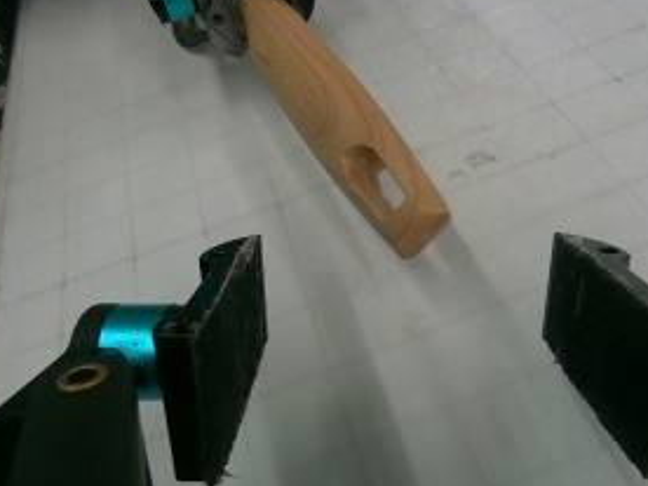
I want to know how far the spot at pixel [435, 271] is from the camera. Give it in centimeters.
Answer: Around 13.7 centimeters.
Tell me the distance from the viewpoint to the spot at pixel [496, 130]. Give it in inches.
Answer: The depth is 6.3 inches.
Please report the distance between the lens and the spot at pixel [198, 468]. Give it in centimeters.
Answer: It's 7.1 centimeters away.
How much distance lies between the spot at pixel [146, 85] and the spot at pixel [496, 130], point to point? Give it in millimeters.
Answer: I'd say 143 millimeters.
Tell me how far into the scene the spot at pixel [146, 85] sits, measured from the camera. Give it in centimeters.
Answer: Approximately 21.7 centimeters.
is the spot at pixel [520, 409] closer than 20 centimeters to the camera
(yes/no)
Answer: yes
